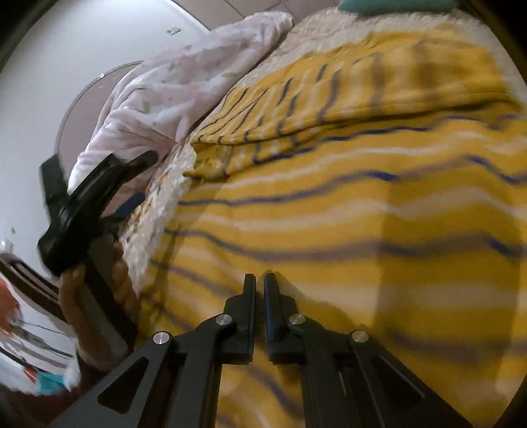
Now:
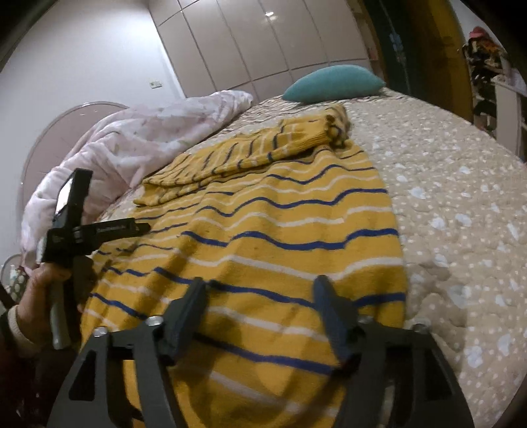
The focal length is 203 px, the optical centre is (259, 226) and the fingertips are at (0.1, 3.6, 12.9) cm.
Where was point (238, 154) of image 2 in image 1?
[357, 86]
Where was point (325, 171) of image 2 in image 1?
out of view
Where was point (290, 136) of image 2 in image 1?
[450, 68]
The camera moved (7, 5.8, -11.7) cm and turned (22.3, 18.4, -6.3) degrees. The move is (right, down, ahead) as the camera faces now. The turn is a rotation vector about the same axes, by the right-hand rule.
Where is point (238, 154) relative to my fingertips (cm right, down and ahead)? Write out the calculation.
In image 1: (357, 86)
Lens distortion: too large to triangulate
Depth by eye ~ 29.0 cm
Right of the camera ~ -3.1 cm
Down from the camera ~ -10.8 cm
Offset = (right, down, depth) - fingertips = (-3.1, -10.8, 29.0) - (0.1, 3.6, 12.9) = (-3.2, -14.4, 16.1) cm
Would the fingertips close on that exact spot? no
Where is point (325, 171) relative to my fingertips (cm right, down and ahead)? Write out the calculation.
In image 1: out of view, so can't triangulate
Depth by eye ~ 18.1 cm
Right of the camera ~ 6.2 cm
Down from the camera ~ -5.3 cm
Offset = (right, down, depth) - fingertips = (6.2, -5.3, 18.1) - (0.1, 3.6, 12.9) = (6.1, -8.9, 5.2) cm
Would the fingertips close on that exact spot? no
